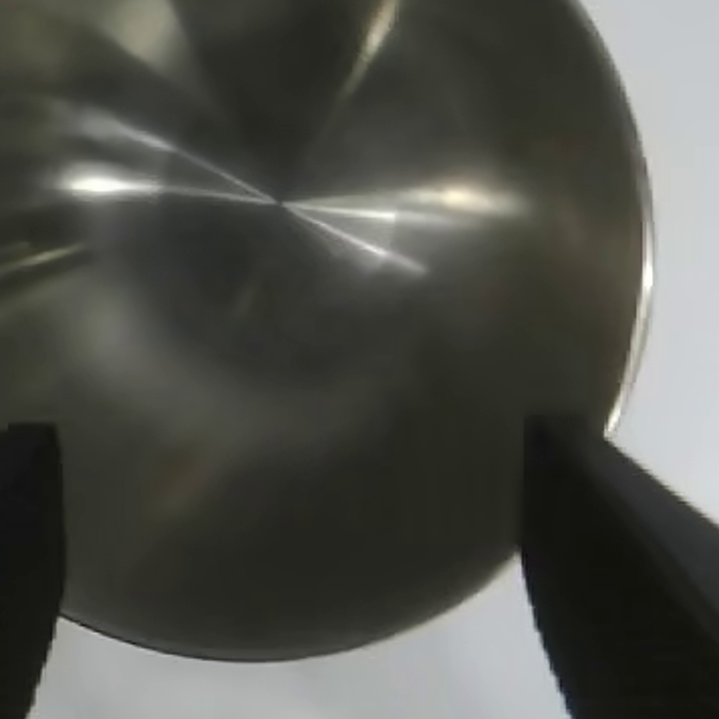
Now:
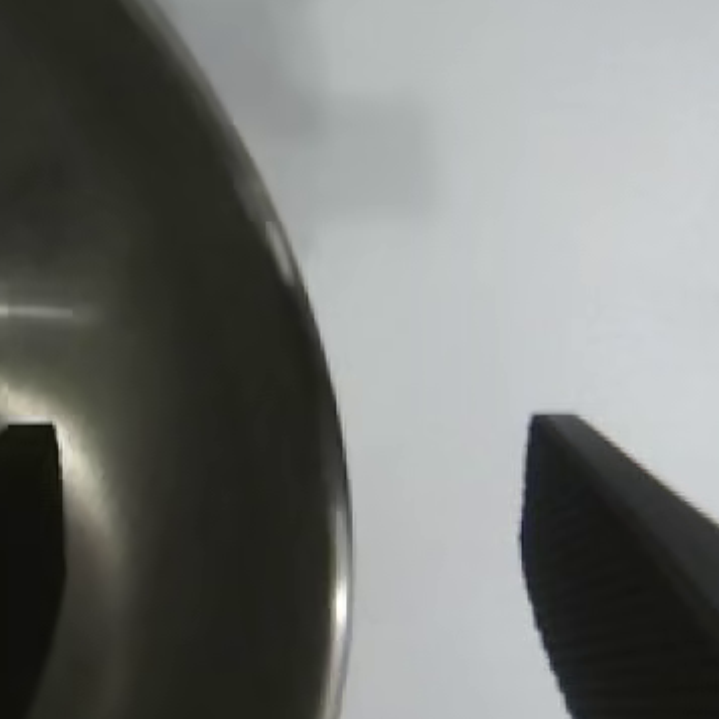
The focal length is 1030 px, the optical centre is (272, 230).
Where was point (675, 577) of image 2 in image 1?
on the gripper
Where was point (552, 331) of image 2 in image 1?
out of view
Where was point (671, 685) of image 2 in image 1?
on the gripper
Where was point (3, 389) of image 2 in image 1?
[370, 260]
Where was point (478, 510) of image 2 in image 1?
[675, 395]
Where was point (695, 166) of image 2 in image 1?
out of view
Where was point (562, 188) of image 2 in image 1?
out of view
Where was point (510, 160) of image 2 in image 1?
out of view
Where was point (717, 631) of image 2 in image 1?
on the gripper
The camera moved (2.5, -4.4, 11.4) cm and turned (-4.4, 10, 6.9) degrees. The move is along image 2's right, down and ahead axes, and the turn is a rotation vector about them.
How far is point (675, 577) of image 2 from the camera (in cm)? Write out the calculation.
In image 1: it moves with the camera, so can't triangulate
Depth by eye ≈ 8.3 cm
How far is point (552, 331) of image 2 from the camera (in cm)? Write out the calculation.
In image 1: out of view, so can't triangulate
Depth by eye ≈ 20.7 cm
